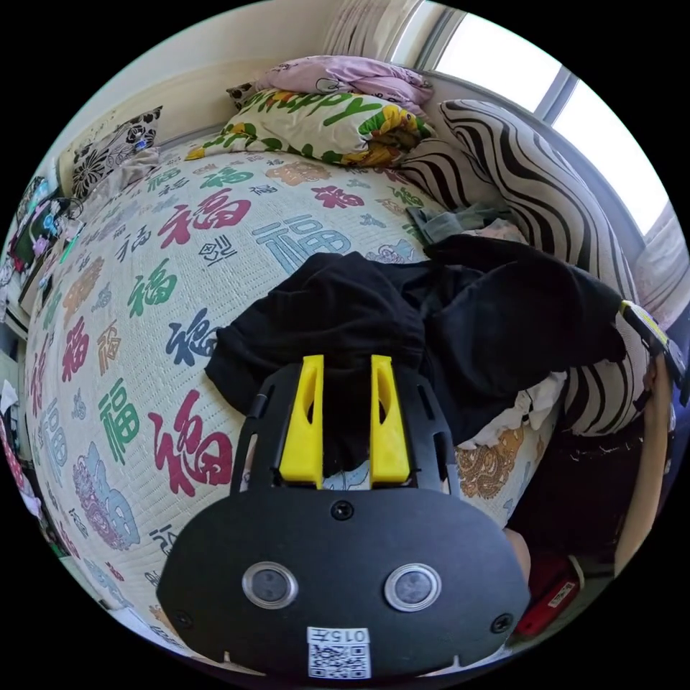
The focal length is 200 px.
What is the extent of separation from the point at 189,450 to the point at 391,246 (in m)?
0.493

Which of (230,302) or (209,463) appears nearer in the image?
(209,463)

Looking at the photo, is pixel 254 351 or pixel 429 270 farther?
pixel 429 270

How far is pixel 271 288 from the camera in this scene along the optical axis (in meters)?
0.290

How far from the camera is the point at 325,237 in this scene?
1.172 feet

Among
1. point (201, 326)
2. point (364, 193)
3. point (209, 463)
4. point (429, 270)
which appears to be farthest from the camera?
point (364, 193)

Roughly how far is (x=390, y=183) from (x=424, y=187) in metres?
0.144

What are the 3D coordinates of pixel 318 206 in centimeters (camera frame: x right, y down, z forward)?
(-6.9, -34.1, 40.0)

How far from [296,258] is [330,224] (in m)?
0.131

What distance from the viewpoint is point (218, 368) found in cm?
22.3

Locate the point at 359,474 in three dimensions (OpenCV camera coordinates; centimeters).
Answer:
(1.4, 15.1, 22.5)

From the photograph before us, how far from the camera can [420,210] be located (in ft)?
1.450

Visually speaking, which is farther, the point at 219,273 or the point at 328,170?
the point at 328,170

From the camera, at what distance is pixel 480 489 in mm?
243

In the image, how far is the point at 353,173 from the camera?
53.4cm

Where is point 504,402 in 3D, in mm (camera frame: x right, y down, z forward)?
(240, 76, 252)

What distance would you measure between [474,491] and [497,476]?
0.061 meters

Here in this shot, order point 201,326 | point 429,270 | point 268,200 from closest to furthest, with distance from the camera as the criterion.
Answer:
point 201,326 → point 429,270 → point 268,200

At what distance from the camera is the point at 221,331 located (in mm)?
239

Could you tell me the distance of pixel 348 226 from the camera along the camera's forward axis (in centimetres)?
38.8

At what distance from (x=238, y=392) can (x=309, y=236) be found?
30.6cm

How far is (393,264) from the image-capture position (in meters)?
0.318

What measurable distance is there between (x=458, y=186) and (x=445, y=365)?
68.4 centimetres
